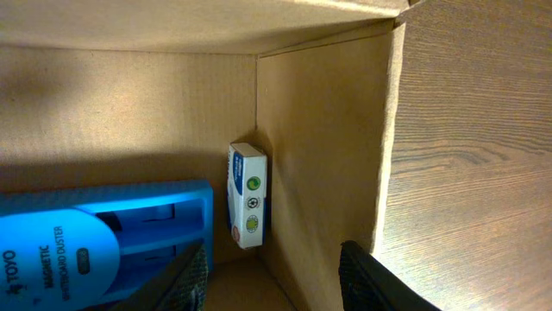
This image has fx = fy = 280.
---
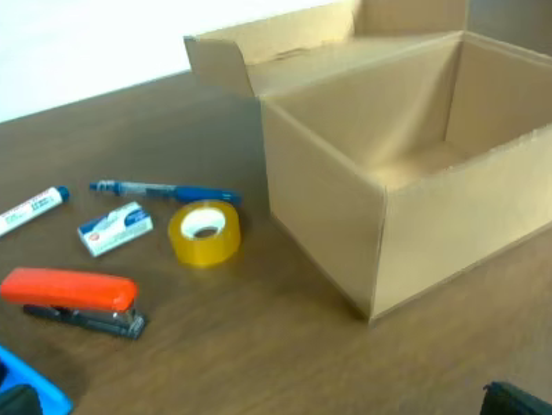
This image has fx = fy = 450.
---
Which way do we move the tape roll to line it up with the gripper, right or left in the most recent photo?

right

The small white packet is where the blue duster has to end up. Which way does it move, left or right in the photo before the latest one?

right

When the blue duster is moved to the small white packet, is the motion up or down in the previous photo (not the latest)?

up

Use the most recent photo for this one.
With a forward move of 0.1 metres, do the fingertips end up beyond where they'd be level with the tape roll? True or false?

false

